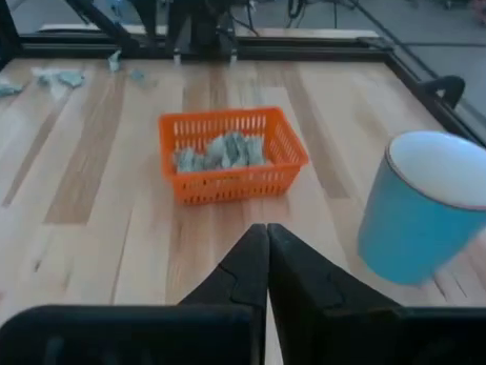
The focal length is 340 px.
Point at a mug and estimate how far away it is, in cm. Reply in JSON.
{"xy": [446, 191], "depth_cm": 24.3}
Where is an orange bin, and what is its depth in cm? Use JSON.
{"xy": [188, 129], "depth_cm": 42.4}
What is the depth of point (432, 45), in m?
3.025
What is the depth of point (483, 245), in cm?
35.7
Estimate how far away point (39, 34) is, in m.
0.670
